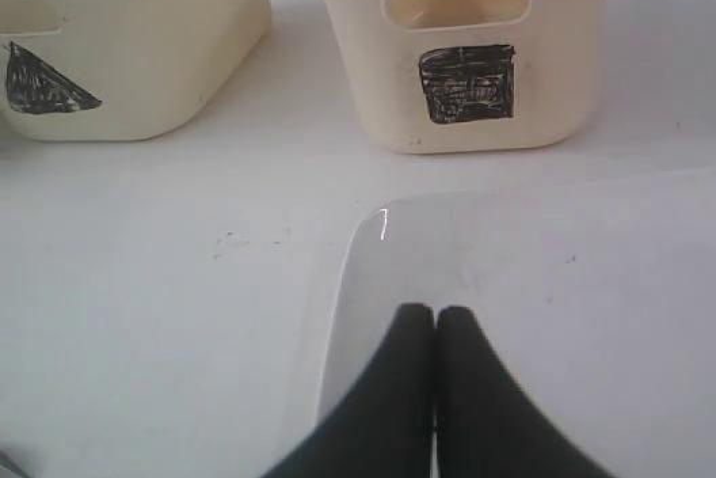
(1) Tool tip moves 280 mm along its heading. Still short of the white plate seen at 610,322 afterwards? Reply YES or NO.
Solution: NO
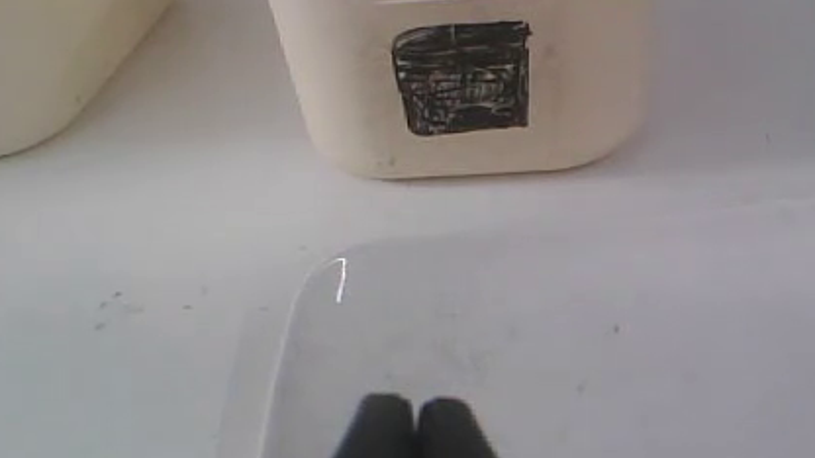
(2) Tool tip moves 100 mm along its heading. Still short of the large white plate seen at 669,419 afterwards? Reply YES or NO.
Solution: YES
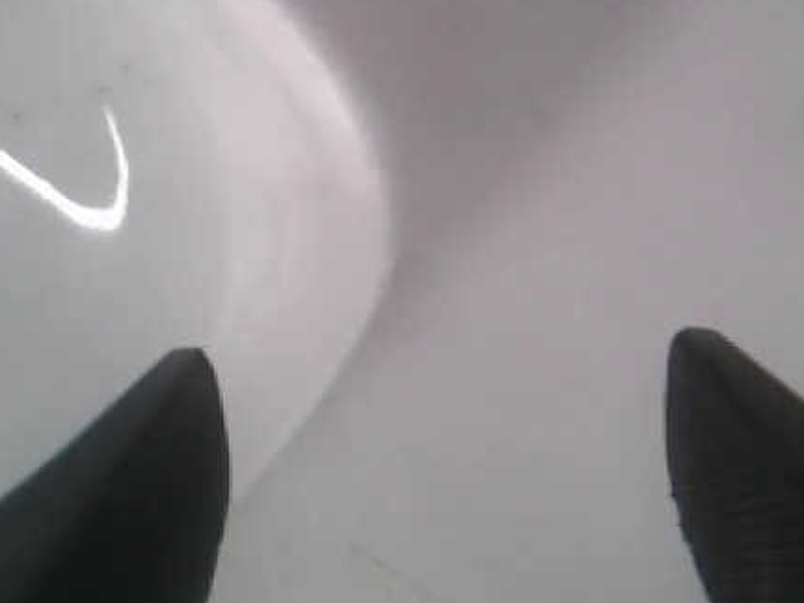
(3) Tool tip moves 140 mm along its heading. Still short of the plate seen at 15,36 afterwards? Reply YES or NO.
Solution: NO
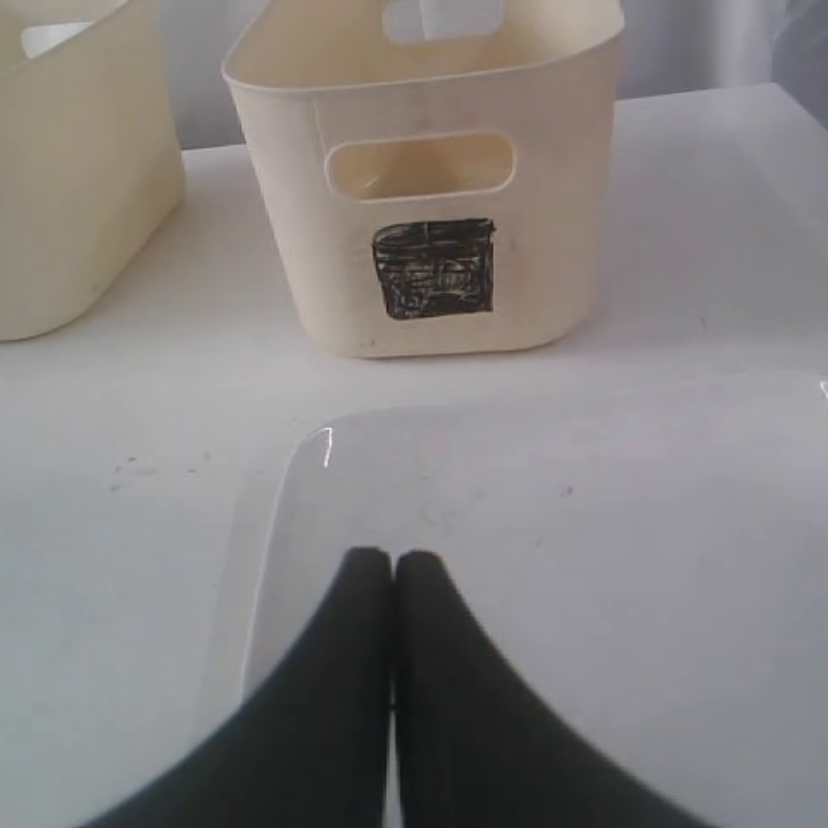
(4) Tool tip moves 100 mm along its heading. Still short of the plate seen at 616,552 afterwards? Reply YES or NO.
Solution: YES
